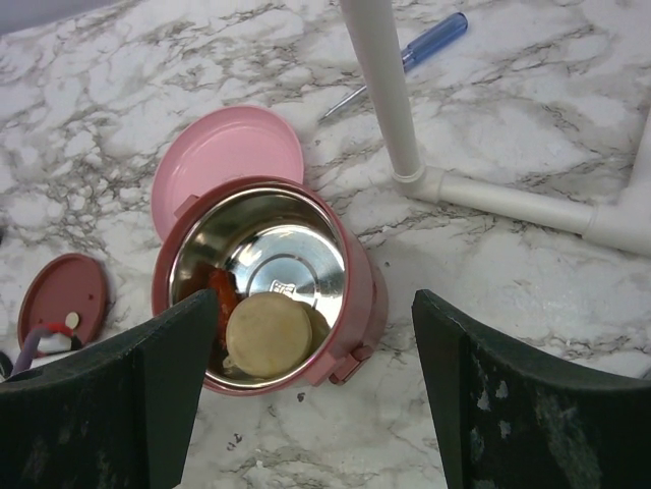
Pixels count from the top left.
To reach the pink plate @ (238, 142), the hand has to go left.
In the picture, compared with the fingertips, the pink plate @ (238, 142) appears higher.
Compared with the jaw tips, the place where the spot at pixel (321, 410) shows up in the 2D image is lower.
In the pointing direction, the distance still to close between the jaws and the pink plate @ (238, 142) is 0.333 meters.
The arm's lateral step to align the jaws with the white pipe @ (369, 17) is 0.027 meters right.
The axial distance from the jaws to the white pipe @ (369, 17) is 0.134 meters.
